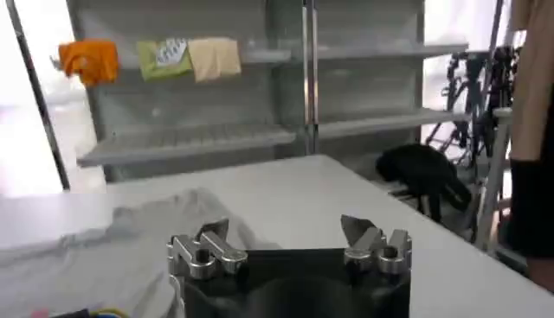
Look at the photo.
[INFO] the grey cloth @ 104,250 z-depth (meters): 0.41
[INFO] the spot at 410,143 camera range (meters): 1.94
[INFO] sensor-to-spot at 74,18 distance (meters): 1.32
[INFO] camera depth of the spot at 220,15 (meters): 1.47
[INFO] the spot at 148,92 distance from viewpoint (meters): 1.46
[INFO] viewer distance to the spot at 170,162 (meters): 1.55
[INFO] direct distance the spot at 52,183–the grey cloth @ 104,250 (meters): 1.66
